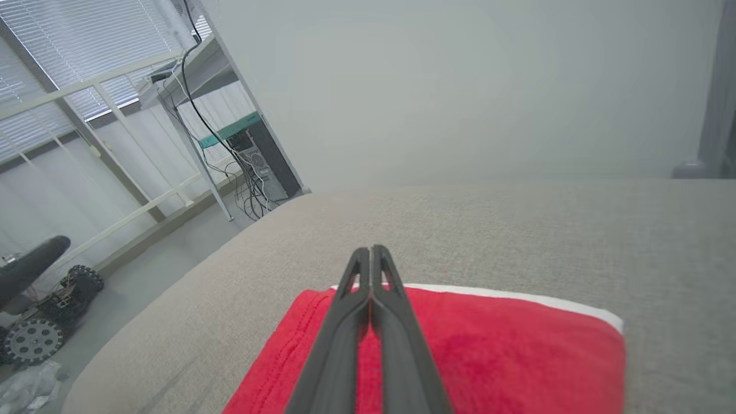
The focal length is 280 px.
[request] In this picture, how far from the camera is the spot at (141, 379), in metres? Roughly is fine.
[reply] Maybe 0.30 m.
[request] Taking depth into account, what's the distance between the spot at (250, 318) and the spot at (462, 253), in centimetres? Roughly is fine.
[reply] Just about 24 cm.
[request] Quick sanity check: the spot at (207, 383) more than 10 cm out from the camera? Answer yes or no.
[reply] yes
